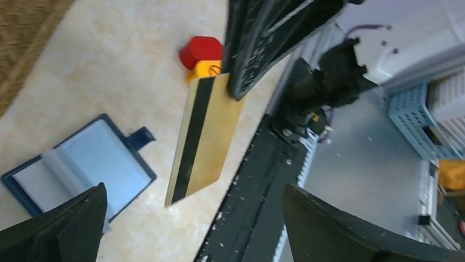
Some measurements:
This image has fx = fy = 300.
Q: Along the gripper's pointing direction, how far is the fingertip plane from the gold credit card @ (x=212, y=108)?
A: 4.4 centimeters.
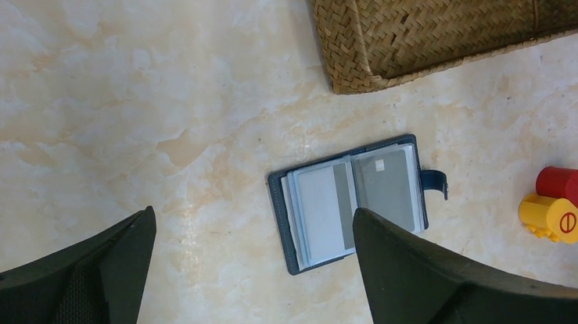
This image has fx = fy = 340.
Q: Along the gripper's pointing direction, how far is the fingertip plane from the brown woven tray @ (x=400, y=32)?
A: 23.3 centimeters.
